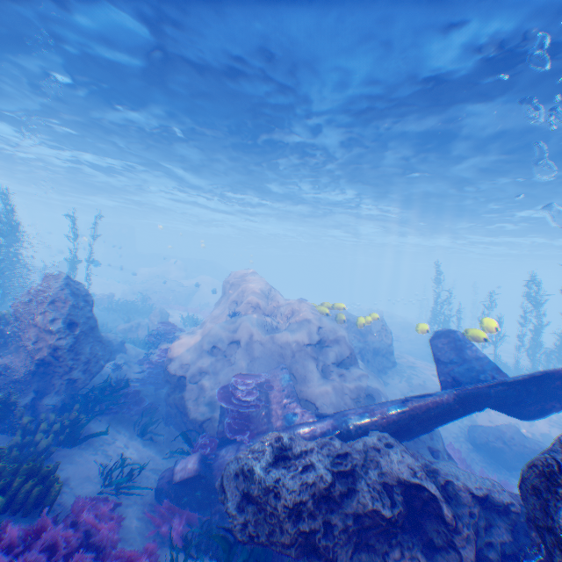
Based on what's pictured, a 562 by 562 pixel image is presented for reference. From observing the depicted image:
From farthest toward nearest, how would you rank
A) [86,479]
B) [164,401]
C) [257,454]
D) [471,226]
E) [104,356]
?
[471,226], [164,401], [104,356], [86,479], [257,454]

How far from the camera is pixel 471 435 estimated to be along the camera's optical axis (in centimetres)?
1254

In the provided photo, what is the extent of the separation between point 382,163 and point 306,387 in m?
13.6

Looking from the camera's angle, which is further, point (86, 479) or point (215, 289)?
point (215, 289)

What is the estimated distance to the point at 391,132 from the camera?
13055 mm

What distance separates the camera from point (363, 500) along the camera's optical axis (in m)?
4.53

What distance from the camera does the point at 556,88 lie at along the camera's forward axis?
30.4 feet

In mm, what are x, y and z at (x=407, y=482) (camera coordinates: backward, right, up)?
(-4676, 2111, -3353)

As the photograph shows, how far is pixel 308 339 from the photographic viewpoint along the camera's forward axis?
11.0m

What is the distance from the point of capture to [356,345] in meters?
15.9

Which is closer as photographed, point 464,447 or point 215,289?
point 464,447

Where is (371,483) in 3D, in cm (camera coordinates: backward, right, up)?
(-471, 151, -339)

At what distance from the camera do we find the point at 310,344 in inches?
431

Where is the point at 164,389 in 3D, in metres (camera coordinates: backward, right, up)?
(-12.54, -5.19, -4.84)

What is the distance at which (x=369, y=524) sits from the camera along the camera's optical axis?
4508 mm

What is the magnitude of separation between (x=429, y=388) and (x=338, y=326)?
7502 mm

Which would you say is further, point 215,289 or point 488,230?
point 488,230

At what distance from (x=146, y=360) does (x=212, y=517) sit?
825cm

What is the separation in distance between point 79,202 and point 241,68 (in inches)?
1711

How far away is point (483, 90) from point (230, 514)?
553 inches

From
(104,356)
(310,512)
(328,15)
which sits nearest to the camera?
(310,512)

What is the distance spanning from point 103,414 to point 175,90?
12.7m

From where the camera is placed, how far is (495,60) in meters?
8.45
